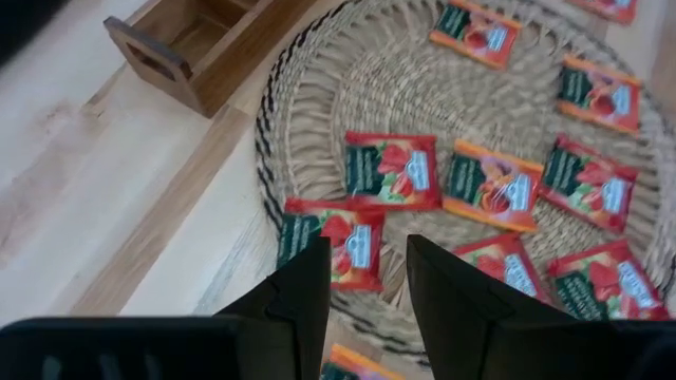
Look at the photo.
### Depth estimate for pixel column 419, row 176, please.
It's about 10.7 inches away.

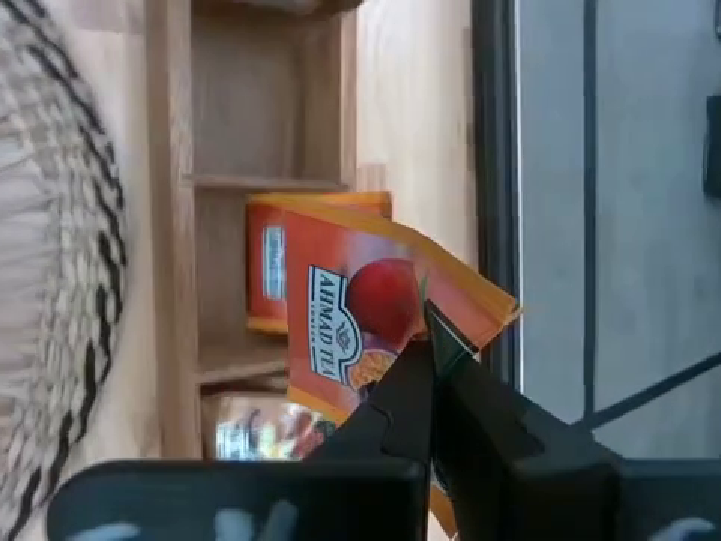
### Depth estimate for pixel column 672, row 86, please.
It's about 78.3 inches away.

